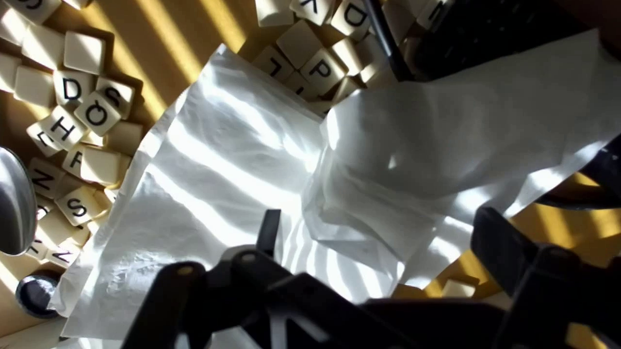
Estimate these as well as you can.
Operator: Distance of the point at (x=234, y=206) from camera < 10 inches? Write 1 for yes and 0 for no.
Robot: 1
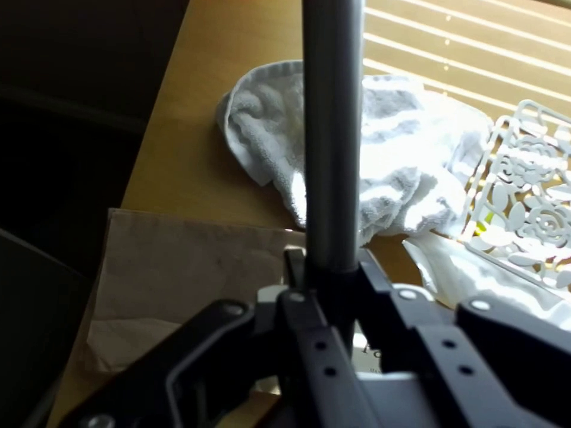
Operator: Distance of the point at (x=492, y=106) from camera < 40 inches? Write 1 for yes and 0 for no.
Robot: 1
